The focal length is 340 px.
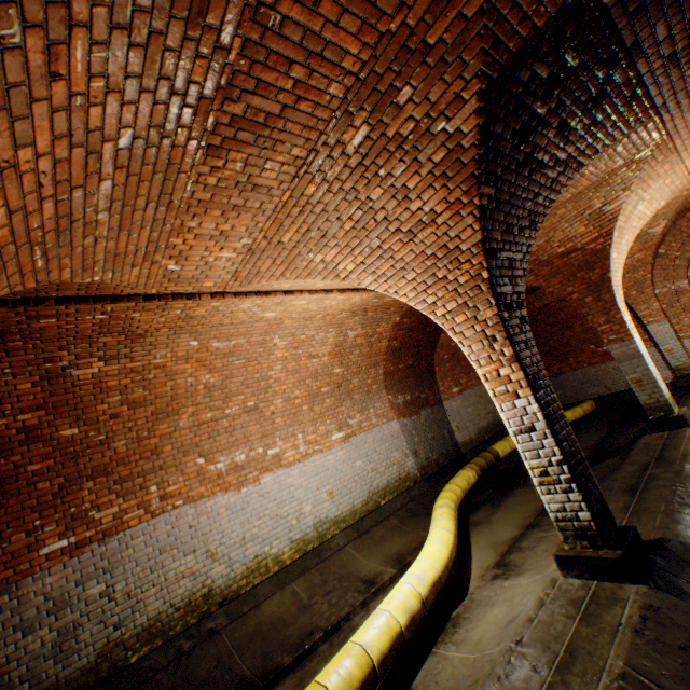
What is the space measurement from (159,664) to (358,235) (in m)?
6.29

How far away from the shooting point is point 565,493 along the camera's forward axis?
350 centimetres

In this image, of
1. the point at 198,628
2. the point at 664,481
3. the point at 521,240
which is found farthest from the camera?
the point at 198,628

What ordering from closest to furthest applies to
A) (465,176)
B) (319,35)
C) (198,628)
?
(319,35) < (465,176) < (198,628)

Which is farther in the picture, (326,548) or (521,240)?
(326,548)

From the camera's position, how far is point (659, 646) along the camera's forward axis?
251cm

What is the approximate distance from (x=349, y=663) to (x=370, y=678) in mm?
224

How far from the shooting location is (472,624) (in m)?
3.83

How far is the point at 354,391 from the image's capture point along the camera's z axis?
8547 mm

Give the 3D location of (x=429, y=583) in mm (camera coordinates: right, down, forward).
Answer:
(1010, 2850, 4117)

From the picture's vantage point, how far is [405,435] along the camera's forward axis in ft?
30.2

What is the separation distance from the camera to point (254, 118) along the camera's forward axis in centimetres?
243

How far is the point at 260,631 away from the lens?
17.0ft

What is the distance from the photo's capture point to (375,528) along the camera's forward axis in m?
7.30

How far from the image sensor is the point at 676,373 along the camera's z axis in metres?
9.76

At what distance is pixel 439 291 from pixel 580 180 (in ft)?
11.3

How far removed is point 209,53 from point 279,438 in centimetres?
626

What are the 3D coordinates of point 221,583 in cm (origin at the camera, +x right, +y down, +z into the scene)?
(-200, 388, 560)

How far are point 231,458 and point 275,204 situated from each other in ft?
15.8

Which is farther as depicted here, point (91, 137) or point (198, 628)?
point (198, 628)

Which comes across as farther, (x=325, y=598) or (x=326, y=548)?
(x=326, y=548)

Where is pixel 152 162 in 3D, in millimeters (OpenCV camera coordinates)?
(-1325, -1258, 2375)

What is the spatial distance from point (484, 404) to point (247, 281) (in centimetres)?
997
